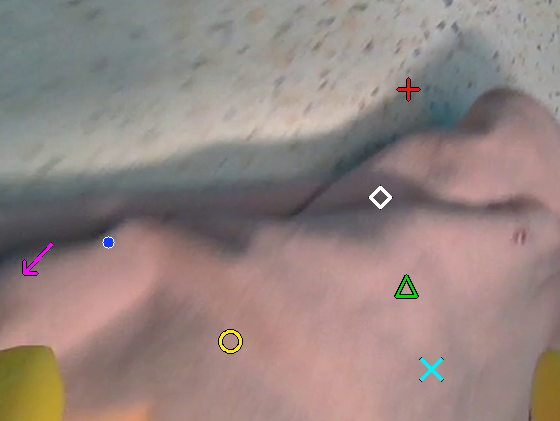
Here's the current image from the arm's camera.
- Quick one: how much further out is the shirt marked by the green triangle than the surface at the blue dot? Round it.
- roughly 3 cm
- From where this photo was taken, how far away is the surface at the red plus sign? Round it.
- roughly 17 cm
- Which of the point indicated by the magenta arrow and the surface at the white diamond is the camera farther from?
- the surface at the white diamond
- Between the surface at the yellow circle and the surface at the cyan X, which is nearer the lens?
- the surface at the yellow circle
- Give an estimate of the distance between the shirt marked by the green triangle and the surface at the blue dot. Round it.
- roughly 7 cm
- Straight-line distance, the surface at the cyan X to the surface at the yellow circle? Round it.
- roughly 6 cm
